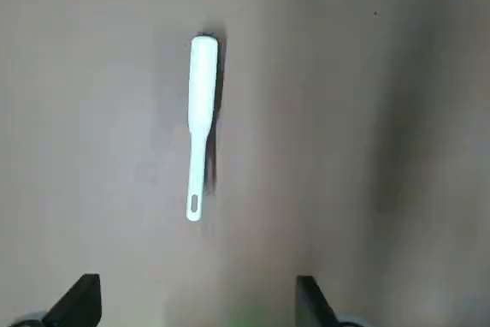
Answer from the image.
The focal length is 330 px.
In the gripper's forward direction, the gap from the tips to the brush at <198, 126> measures 37.3 cm.
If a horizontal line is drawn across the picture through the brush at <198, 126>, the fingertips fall below it.
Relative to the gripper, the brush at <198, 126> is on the left.
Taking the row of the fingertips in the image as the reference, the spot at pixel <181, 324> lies below it.
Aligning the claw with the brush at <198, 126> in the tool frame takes 2.8 cm to the left and 7.7 cm up.
